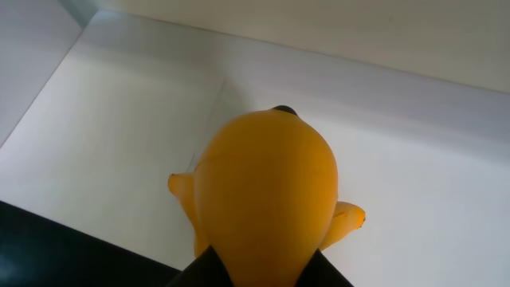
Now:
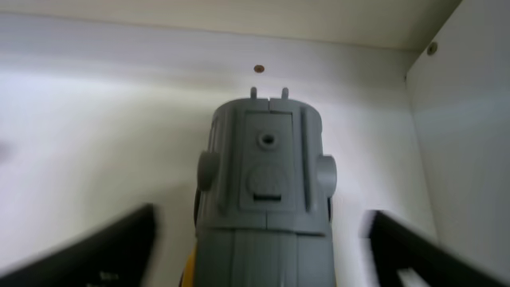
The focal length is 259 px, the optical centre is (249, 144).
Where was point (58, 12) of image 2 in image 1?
[346, 49]
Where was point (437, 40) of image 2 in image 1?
out of view
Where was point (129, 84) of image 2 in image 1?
[434, 142]
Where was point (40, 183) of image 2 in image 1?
[381, 240]
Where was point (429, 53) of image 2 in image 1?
out of view
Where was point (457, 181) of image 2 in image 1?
out of view
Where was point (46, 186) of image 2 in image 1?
[388, 243]
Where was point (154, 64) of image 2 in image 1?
[454, 122]
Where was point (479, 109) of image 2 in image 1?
out of view
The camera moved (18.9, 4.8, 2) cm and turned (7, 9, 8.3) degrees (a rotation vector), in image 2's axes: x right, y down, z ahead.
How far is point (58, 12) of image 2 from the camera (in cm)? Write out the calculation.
In image 1: (346, 49)
Lens distortion: small
Corrected for the turn = (346, 49) rotated by (-7, -9, -8.3) degrees = (288, 77)
Parallax in x = 288 − 58 = 230 px
Pixels from centre = 288 − 249 = 39 px
Depth = (focal length × move right − pixels from centre × move ahead) ÷ parallax = (259 × 18.9 − 39 × 2) ÷ 230 = (4895.1 − 78) ÷ 230 = 4817.1 ÷ 230 = 20.9 cm
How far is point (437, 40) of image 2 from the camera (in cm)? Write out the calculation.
In image 1: out of view, so can't triangulate
Estimated depth ≈ 16.7 cm
